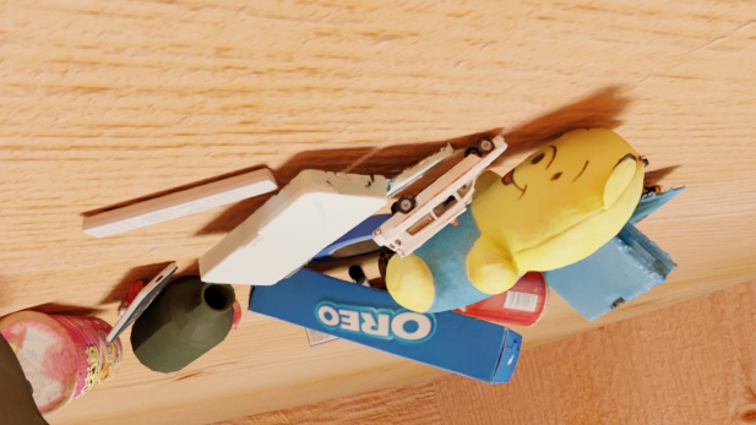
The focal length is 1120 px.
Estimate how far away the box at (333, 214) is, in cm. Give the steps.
Edges: (202, 278), (451, 147)
Physical size: about 21.0 cm
Size in the image = sqrt((451 - 202)^2 + (278 - 147)^2) = 281 px
Depth = focal length * physical size / size in the image = 1120 * 21.0 / 281 = 83.7 cm
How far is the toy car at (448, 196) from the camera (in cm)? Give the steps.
Edges: (377, 246), (507, 144)
Physical size: about 11.8 cm
Size in the image = sqrt((507 - 377)^2 + (246 - 144)^2) = 165 px
Depth = focal length * physical size / size in the image = 1120 * 11.8 / 165 = 80.1 cm
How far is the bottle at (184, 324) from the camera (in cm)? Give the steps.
Edges: (227, 285), (145, 367)
Physical size: about 10.9 cm
Size in the image = sqrt((227 - 145)^2 + (367 - 285)^2) = 116 px
Depth = focal length * physical size / size in the image = 1120 * 10.9 / 116 = 105.2 cm
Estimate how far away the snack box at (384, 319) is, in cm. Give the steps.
Edges: (252, 287), (516, 367)
Physical size: about 26.6 cm
Size in the image = sqrt((516 - 252)^2 + (367 - 287)^2) = 276 px
Depth = focal length * physical size / size in the image = 1120 * 26.6 / 276 = 107.9 cm
